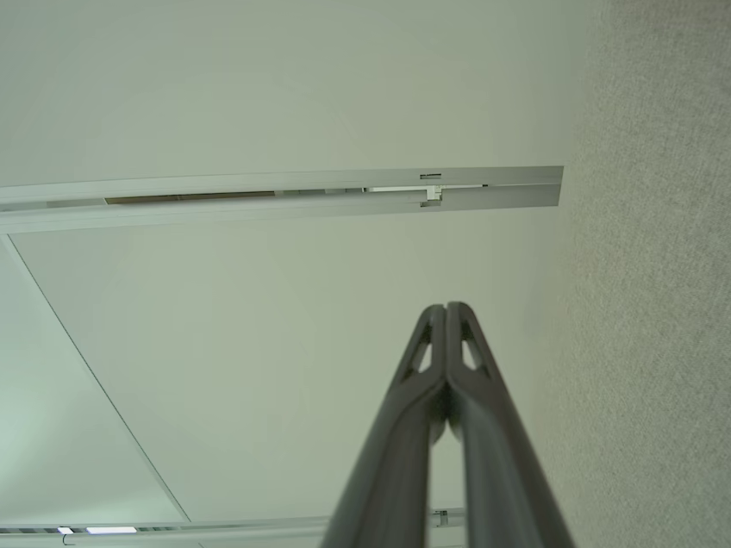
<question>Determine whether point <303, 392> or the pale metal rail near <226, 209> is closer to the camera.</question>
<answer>pale metal rail near <226, 209></answer>
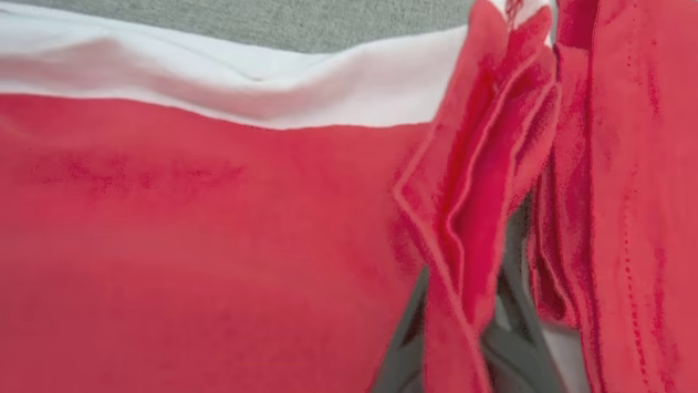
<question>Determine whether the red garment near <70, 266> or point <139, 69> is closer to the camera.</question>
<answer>red garment near <70, 266></answer>
